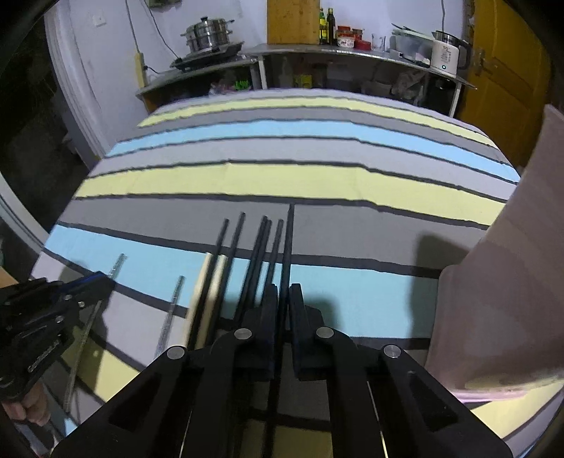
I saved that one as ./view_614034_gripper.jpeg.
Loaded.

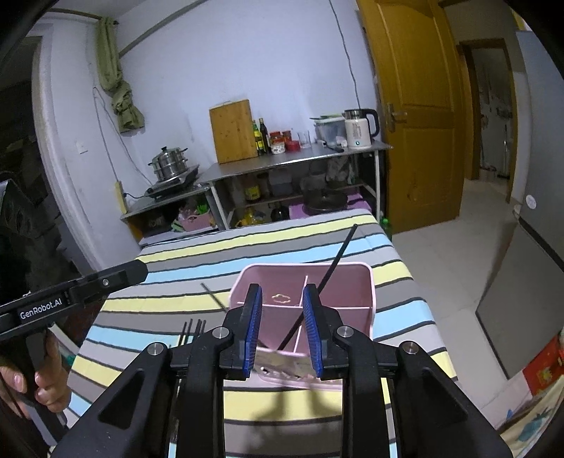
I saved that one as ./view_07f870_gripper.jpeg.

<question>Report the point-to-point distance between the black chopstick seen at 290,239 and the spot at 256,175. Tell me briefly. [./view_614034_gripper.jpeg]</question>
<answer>Close to 3.2 inches.</answer>
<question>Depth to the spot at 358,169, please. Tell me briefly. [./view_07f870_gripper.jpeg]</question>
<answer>Roughly 60.2 inches.</answer>
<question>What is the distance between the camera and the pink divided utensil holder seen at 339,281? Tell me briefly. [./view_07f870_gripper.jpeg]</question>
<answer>Close to 9.3 inches.</answer>
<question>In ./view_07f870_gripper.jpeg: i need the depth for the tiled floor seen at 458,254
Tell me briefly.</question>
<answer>46.8 inches from the camera.</answer>
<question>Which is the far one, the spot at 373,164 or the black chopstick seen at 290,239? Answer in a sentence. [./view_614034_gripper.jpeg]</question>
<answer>That's the spot at 373,164.</answer>
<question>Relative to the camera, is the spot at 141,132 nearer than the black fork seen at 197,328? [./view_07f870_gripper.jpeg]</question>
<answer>No</answer>
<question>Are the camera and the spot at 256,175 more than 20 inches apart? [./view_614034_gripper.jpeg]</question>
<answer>No</answer>
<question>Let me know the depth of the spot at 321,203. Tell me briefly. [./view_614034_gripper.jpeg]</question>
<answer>Somewhere near 6.7 inches.</answer>
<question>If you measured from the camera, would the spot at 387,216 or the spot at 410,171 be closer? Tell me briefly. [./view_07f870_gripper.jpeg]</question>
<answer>Going with the spot at 410,171.</answer>
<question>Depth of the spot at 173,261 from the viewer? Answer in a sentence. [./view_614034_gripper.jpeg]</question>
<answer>I'd estimate 6.1 inches.</answer>
